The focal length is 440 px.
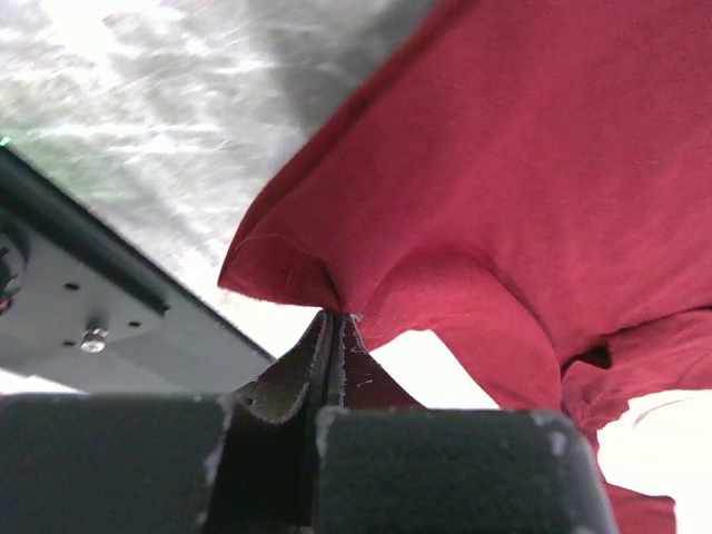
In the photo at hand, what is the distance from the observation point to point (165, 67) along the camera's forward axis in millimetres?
129

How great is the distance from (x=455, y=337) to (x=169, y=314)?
0.168m

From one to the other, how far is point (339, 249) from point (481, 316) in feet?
0.383

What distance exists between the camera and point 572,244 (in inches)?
9.42

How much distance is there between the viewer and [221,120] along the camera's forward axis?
0.147 metres

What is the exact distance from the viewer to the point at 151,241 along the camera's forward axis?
192 mm

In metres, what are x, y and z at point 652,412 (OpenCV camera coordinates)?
(0.468, 0.224, 0.676)

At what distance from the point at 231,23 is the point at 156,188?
0.237ft

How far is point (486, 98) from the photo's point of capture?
14.7 cm

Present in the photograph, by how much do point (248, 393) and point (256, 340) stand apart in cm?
21.0

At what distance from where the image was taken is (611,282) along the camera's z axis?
0.917ft

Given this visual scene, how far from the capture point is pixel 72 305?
0.672 ft

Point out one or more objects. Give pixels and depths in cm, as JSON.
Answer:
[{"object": "t-shirt", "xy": [501, 166], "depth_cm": 17.9}]

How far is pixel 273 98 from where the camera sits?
14.3cm

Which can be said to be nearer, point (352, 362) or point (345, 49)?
point (352, 362)

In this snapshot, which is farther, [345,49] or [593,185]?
[593,185]

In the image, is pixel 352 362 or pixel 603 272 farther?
pixel 603 272

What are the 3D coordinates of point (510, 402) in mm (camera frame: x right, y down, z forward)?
(119, 102, 333)
